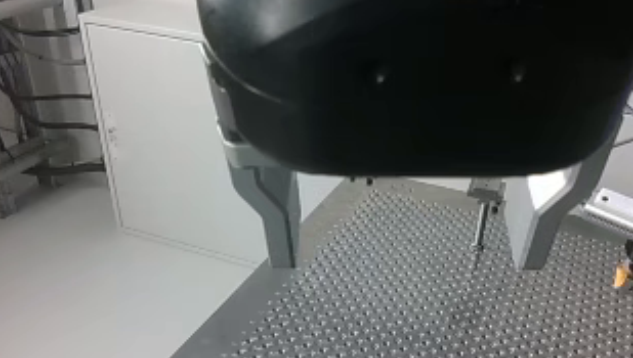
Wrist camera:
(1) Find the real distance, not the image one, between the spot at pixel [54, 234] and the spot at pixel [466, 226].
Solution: 5.3 feet
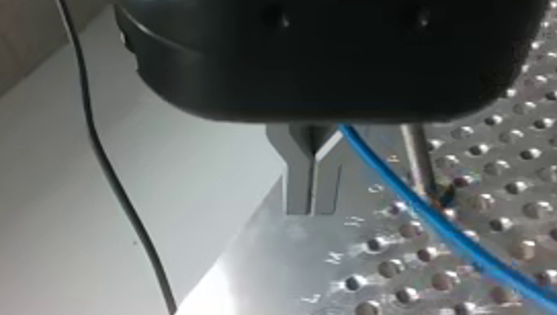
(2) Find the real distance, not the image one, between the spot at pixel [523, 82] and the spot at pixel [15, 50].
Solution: 7.9 feet
